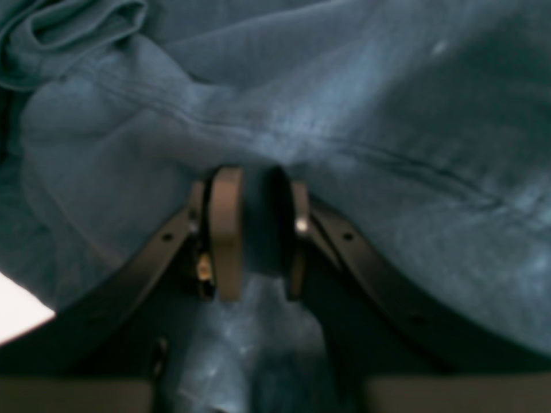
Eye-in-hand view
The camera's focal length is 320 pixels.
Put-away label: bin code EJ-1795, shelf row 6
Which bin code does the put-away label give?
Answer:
EJ-1795
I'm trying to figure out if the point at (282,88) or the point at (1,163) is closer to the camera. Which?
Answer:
The point at (282,88), I think.
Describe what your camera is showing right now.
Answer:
A dark blue, denim-like fabric with seams and folds fills most of the view, with blurry gripper fingers in front of it.
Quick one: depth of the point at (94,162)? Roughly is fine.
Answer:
13 centimetres or so.
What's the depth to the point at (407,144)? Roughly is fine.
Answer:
11 centimetres or so.
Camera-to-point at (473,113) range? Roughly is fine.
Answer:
That's 10 centimetres.
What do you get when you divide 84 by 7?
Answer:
12
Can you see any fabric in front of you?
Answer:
Yes, dark blue fabric.
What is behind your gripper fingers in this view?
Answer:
Rumpled dark blue, denim-like cloth.
